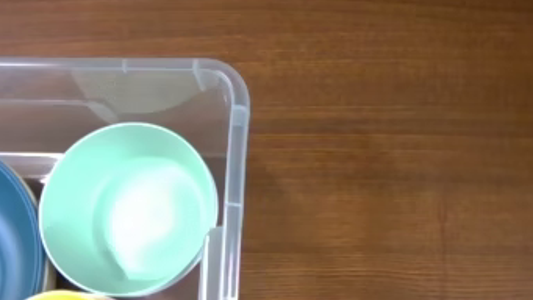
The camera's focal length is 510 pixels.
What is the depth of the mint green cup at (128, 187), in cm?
35.6
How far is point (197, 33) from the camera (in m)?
0.46
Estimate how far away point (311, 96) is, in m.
0.44
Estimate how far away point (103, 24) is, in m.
0.46
